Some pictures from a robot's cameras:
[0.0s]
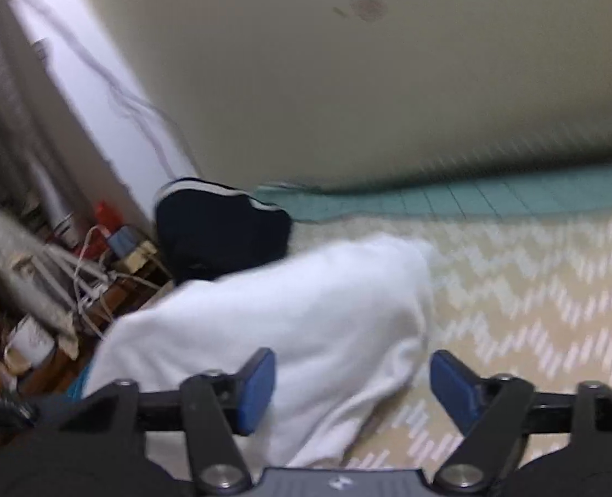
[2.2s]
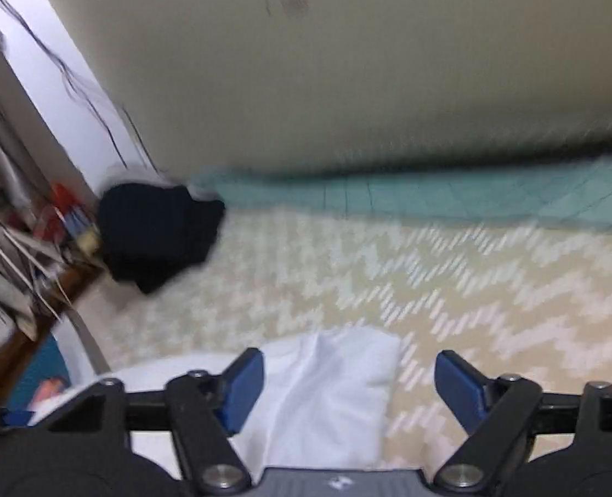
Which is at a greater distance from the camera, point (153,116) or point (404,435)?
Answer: Point (153,116).
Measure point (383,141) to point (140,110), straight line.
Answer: Around 47.0 centimetres.
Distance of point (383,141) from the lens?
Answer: Around 45.2 centimetres.
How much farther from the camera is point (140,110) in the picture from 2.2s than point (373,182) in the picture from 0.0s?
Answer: 13.5 centimetres.
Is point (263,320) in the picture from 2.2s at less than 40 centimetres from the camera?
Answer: Yes.
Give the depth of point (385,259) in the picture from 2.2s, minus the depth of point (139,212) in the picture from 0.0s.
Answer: -45.7 centimetres.
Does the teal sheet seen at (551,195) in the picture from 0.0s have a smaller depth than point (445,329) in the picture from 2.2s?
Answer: No.
